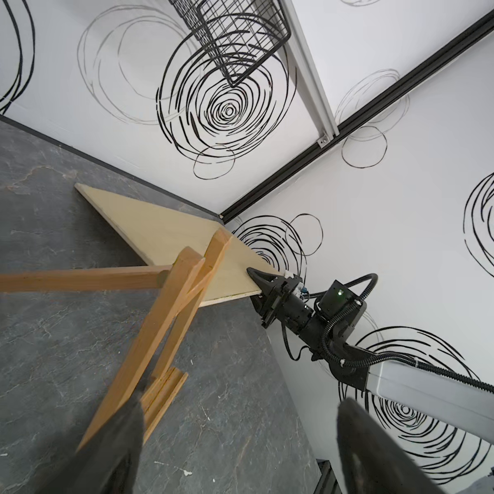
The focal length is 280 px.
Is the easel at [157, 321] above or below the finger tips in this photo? above
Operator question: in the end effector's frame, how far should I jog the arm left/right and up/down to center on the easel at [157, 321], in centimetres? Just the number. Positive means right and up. -6, -4
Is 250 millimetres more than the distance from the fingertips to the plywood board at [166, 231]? nope
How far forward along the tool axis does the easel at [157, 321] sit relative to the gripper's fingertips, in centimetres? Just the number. 9
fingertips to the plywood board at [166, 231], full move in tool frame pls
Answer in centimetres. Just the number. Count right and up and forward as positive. -13, -10, 38
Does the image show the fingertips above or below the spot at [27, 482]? above
